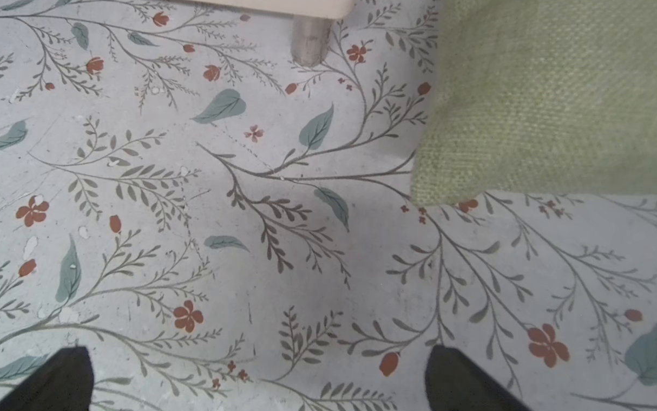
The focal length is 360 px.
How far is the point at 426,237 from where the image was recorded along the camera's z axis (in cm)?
22.0

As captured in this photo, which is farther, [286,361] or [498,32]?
[286,361]

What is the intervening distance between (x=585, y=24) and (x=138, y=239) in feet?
0.703

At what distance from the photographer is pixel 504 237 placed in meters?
0.228

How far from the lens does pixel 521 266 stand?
8.85 inches

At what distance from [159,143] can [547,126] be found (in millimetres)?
187

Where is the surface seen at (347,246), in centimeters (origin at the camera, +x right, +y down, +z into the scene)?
(0.8, 2.0, 21.0)

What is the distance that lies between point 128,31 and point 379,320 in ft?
0.759

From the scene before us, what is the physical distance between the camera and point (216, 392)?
179 millimetres

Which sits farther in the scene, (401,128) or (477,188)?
(401,128)

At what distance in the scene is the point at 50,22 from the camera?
211 mm

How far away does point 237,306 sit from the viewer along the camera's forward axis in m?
0.190

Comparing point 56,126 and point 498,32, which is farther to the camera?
point 56,126

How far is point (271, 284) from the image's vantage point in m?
0.197

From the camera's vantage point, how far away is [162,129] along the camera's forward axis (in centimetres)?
20.7

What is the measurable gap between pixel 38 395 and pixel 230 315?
0.121 m

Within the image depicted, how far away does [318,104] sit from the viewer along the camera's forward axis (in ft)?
0.757

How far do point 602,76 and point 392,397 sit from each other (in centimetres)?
15.1

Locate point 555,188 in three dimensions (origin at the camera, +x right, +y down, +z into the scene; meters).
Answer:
(0.084, -0.007, 0.159)

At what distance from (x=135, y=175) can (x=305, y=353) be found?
0.430ft

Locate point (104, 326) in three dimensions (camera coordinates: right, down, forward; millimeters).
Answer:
(-115, 58, 175)
